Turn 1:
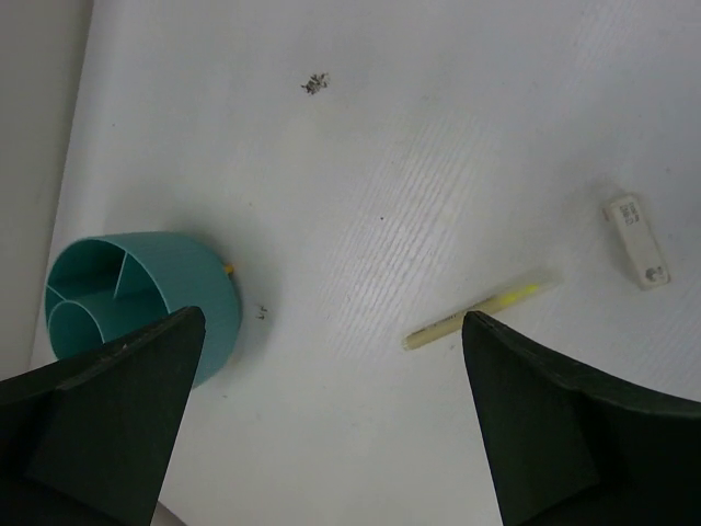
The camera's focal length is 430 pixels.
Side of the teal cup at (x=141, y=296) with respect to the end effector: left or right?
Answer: left
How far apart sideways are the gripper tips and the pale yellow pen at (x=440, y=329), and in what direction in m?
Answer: 0.076 m to the right
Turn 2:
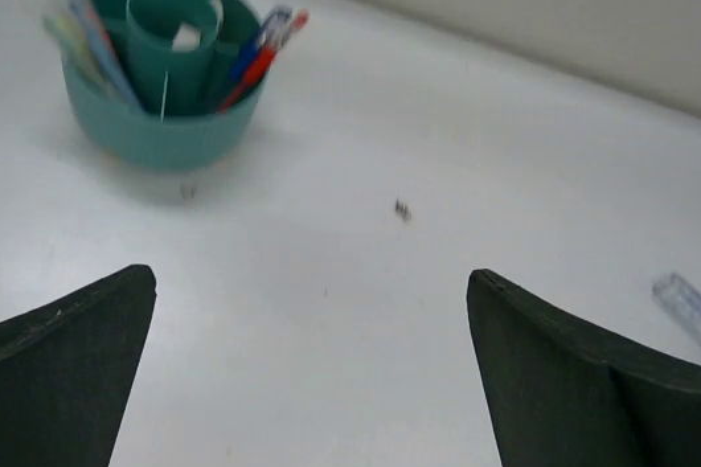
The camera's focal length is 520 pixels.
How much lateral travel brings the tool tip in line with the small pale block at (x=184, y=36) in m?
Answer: 0.106 m to the left
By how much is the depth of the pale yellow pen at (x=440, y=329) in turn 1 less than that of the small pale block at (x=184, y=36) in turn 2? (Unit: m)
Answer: 0.077 m
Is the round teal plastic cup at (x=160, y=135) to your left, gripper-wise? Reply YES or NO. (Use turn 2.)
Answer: YES
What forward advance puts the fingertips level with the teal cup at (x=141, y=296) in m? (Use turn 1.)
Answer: 0.129 m
